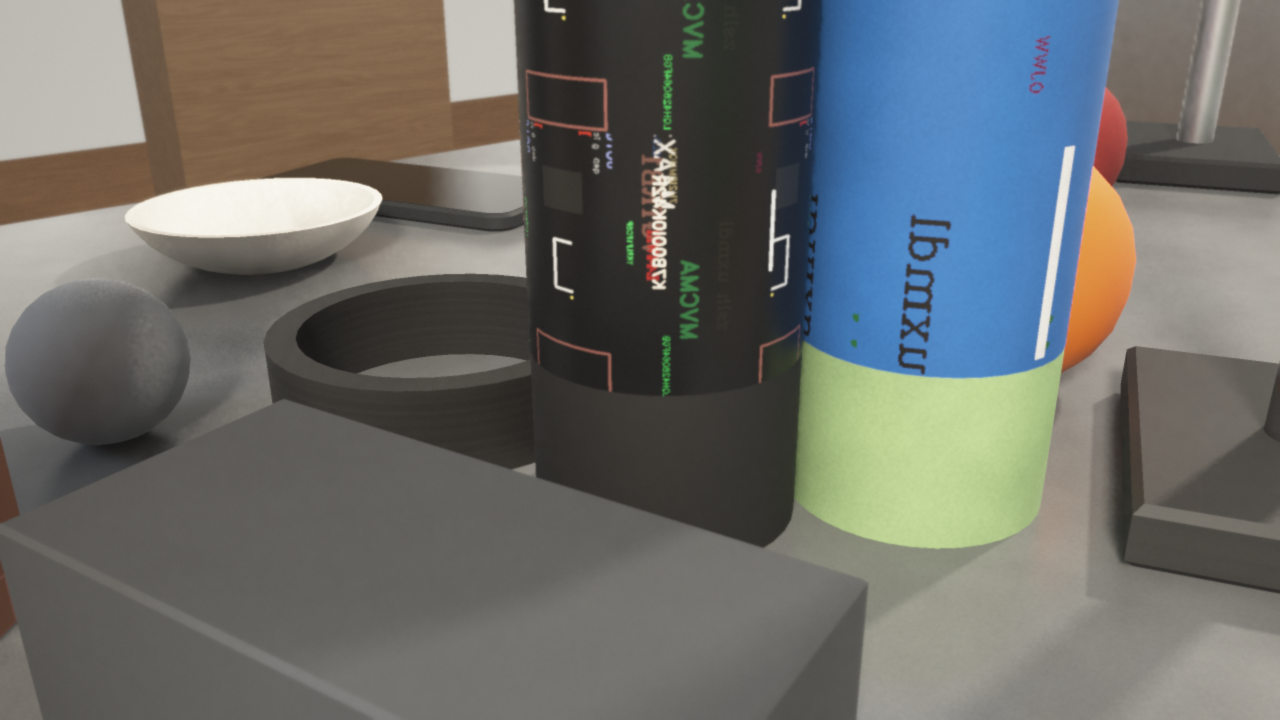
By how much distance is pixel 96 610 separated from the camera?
0.515 ft

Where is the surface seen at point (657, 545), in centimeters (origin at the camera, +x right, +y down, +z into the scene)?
(0.3, 2.8, 16.1)

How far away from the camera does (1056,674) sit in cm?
19.4

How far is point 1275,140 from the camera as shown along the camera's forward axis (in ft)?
9.310

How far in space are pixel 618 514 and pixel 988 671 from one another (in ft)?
0.257

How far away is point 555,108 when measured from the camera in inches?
7.81

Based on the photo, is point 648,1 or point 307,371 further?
point 307,371

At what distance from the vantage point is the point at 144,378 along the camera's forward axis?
26.6cm

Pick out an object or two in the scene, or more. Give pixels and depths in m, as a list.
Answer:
- phone (429,192): 0.511 m
- ball (97,361): 0.259 m

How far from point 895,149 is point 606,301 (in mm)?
62

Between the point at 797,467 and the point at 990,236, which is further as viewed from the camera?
the point at 797,467

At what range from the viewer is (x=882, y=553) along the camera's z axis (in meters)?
0.232

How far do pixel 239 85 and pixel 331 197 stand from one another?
64.37 inches

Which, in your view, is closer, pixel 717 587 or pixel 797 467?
pixel 717 587

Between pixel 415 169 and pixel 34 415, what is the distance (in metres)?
0.317

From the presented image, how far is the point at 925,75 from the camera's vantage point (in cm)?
19.9

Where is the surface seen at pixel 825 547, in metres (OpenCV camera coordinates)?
(0.040, 0.041, 0.234)

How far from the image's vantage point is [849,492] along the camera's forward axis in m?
0.236
